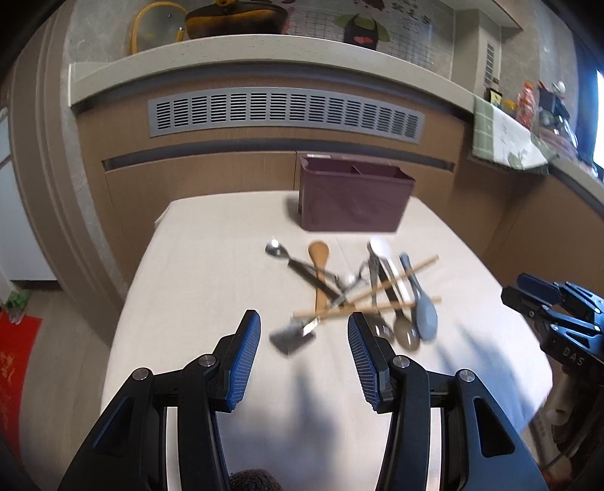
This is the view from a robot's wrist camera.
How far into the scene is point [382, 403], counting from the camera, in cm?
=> 6.2 cm
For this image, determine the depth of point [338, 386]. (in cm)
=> 19.1 cm
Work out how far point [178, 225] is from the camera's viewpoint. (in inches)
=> 14.4 in
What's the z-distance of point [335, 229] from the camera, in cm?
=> 37.9 cm
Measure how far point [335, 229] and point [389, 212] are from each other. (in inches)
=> 3.8 in
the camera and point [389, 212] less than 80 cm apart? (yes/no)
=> yes
